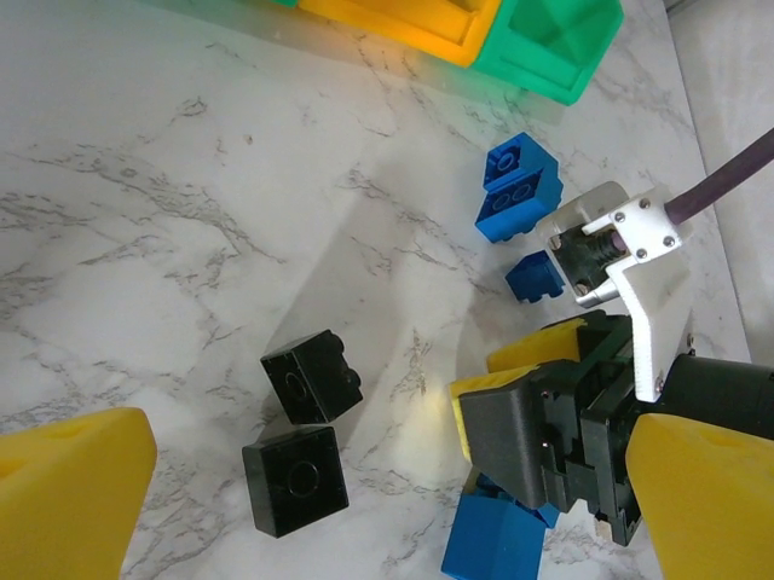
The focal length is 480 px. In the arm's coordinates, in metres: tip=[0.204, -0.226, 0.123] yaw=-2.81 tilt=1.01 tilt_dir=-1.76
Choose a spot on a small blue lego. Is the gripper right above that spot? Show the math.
Small blue lego: at (535, 276)
Where the gripper would land: (207, 435)
Error right in the picture ≈ 0.183 m
Error up in the picture ≈ 0.099 m
Picture right, in the arm's axes = (cos(yaw), sin(yaw)) = (cos(-2.81), sin(-2.81)) = (-0.946, -0.326)
Picture up, in the arm's axes = (-sin(yaw), cos(yaw)) = (0.326, -0.946)
Move = error right * picture right + error up * picture up = 0.183 * (-0.946, -0.326) + 0.099 * (0.326, -0.946) = (-0.141, -0.153) m
New position = tip + move = (0.204, -0.226) + (-0.141, -0.153) = (0.063, -0.379) m
Length of the move = sqrt((-0.141)^2 + (-0.153)^2) = 0.208 m
Lined up (within 0.02 m)? 0.208 >= 0.02, so no
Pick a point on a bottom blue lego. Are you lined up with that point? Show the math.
Bottom blue lego: at (495, 547)
Where the gripper would land: (207, 435)
Error right in the picture ≈ 0.127 m
Error up in the picture ≈ -0.048 m
Picture right, in the arm's axes = (cos(yaw), sin(yaw)) = (cos(-2.81), sin(-2.81)) = (-0.946, -0.326)
Picture up, in the arm's axes = (-sin(yaw), cos(yaw)) = (0.326, -0.946)
Move = error right * picture right + error up * picture up = 0.127 * (-0.946, -0.326) + (-0.048) * (0.326, -0.946) = (-0.136, 0.004) m
New position = tip + move = (0.204, -0.226) + (-0.136, 0.004) = (0.068, -0.222) m
Length of the move = sqrt((-0.136)^2 + 0.004^2) = 0.136 m
Lined up (within 0.02 m)? 0.136 >= 0.02, so no
